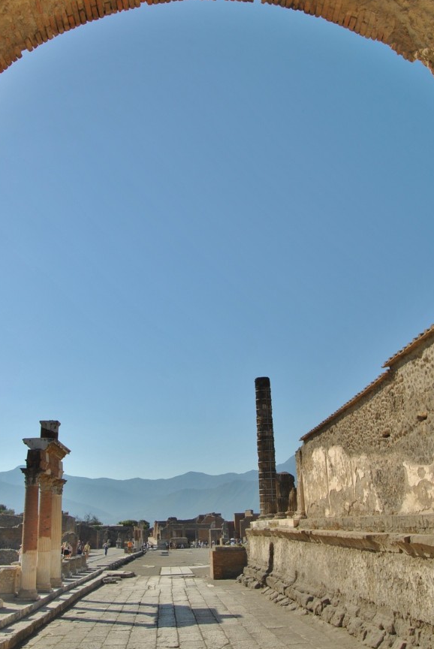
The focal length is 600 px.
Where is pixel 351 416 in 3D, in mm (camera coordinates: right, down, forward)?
(2152, 1471, 9679)

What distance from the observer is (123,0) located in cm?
389

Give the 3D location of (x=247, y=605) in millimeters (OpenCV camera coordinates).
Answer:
(616, 5692, 12259)

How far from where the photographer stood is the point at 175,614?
11157 mm

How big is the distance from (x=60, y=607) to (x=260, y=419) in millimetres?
11824

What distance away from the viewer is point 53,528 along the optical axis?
1511 cm

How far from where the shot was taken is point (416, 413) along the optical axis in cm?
739

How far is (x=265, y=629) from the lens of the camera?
30.5 ft

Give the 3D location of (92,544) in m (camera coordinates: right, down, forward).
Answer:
(-8.60, 15.21, 41.71)

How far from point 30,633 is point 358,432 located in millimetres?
5983

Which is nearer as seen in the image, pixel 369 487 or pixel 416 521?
pixel 416 521

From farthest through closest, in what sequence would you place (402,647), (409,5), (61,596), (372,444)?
(61,596) > (372,444) > (402,647) > (409,5)

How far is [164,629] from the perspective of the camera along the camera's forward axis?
9541mm

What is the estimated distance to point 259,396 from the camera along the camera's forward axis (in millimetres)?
22701

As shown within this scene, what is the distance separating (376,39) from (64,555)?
22.7m

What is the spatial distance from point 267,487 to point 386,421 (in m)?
14.1

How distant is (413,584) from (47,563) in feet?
30.5

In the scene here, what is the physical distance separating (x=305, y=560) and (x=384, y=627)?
434 cm

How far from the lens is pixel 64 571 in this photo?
17415 millimetres

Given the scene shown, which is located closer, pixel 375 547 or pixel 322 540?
pixel 375 547

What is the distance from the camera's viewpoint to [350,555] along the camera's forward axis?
8.87 metres

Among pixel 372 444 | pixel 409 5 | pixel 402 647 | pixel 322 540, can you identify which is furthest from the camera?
pixel 322 540

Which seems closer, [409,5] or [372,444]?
[409,5]
